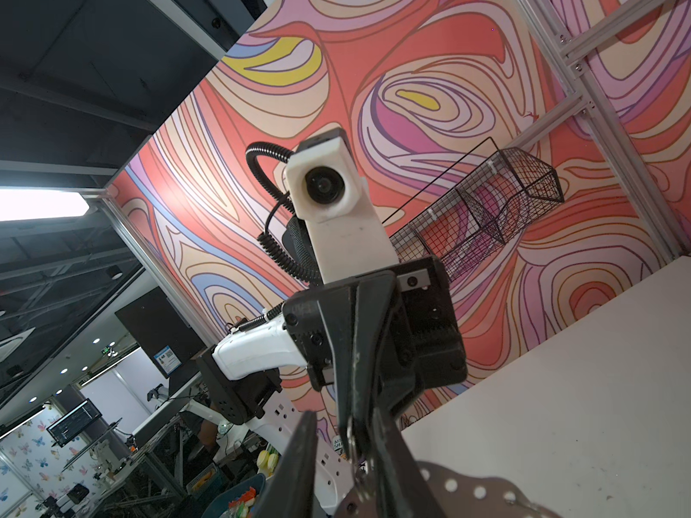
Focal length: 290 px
**Question:** Work out how far pixel (470,270) is from the camera's viewpoint. [millimetres] Roughly is fine. Just the number.
**Answer:** 720

**Question:** For this image, is pixel (473,276) less than 930 millimeters away from the camera?
**Answer:** Yes.

**Question:** Estimate the real-world distance between pixel (587,434) and pixel (473,276). [millimetres] Roughly is fine. Just the number.
**Answer:** 348

**Question:** Camera-wise, pixel (338,260) or pixel (669,368), which is closer?
**Answer:** pixel (338,260)

